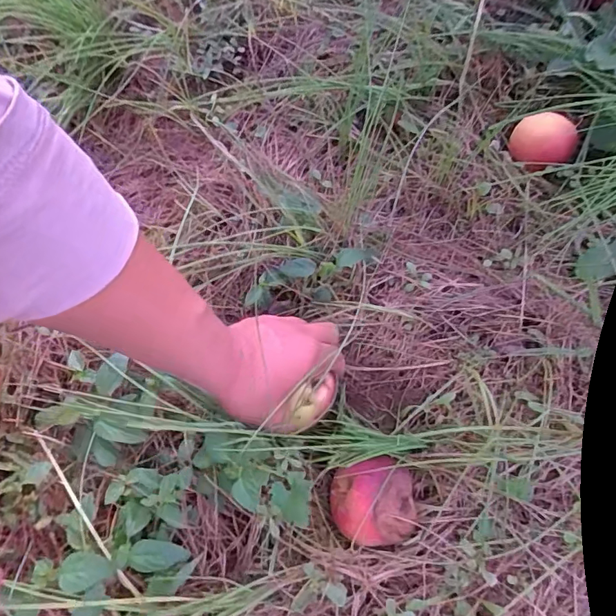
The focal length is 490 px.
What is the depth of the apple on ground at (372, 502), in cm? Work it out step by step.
Endpoints: (374, 458), (374, 547)
True size ≈ 8.1 cm
Apparent size = 547 - 458 = 89 px
Distance from the camera = focal length · true size / apparent size = 490 · 8.1 / 89 = 44.6 cm
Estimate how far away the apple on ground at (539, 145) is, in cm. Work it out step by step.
Endpoints: (508, 141), (578, 141)
True size ≈ 8.5 cm
Apparent size = 578 - 508 = 70 px
Distance from the camera = focal length · true size / apparent size = 490 · 8.5 / 70 = 59.5 cm
